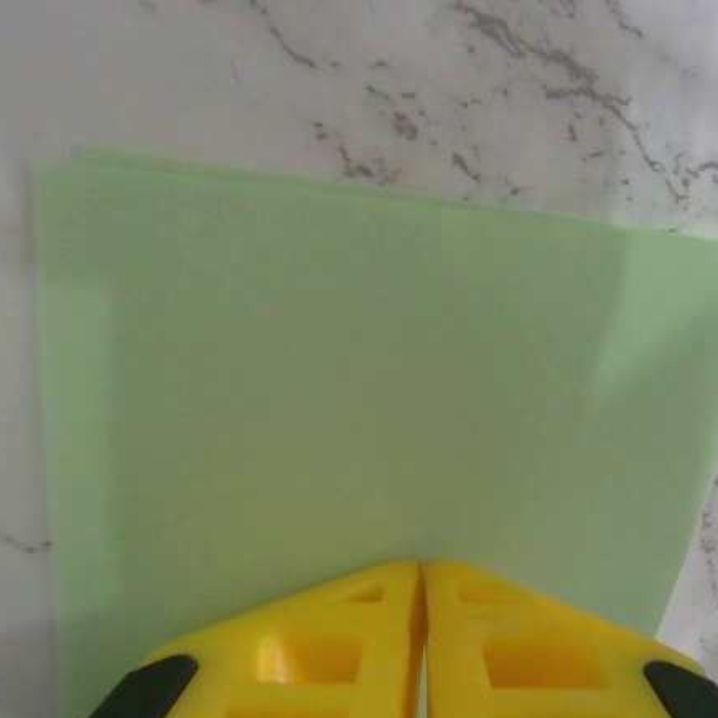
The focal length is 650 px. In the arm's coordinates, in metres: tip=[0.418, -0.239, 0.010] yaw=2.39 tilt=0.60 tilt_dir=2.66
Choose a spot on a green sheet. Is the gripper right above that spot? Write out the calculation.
Green sheet: at (310, 382)
Going straight down, the gripper lands at: (419, 593)
Gap right in the picture ≈ -0.016 m
Gap up in the picture ≈ 0.037 m
Picture right, in the arm's axes = (cos(yaw), sin(yaw)) = (cos(2.39), sin(2.39)) = (-0.731, 0.683)
Picture up, in the arm's axes = (-sin(yaw), cos(yaw)) = (-0.683, -0.731)
Move = gap right × picture right + gap up × picture up = -0.016 × (-0.731, 0.683) + 0.037 × (-0.683, -0.731) = (-0.014, -0.038) m
Goal = tip + move = (0.418, -0.239) + (-0.014, -0.038) = (0.404, -0.277) m
Length of the move = √((-0.014)² + (-0.038)²) = 0.040 m
Lined up (within 0.02 m)? 0.040 ≥ 0.02, so no
